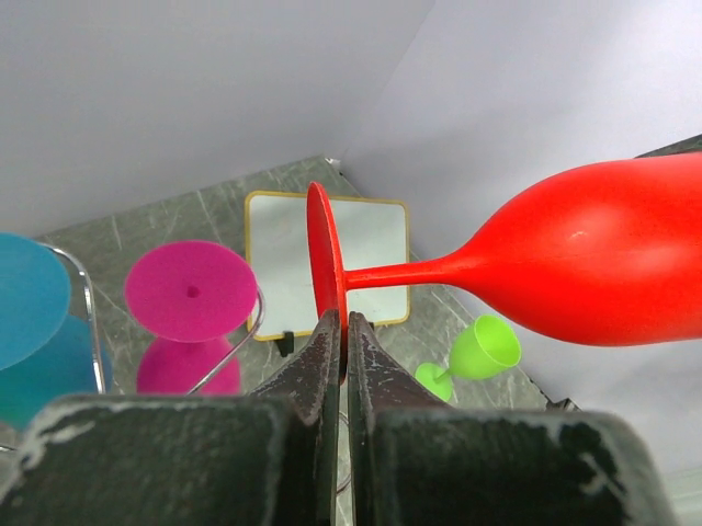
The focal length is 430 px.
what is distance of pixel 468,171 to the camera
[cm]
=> Roughly 82.0 centimetres from the viewpoint.
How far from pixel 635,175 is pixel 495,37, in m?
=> ~0.662 metres
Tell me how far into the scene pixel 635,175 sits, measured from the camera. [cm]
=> Estimated at 15.7 centimetres.
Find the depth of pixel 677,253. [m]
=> Depth: 0.144 metres.
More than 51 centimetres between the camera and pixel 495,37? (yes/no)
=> Yes
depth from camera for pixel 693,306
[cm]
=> Its depth is about 15.0 centimetres.
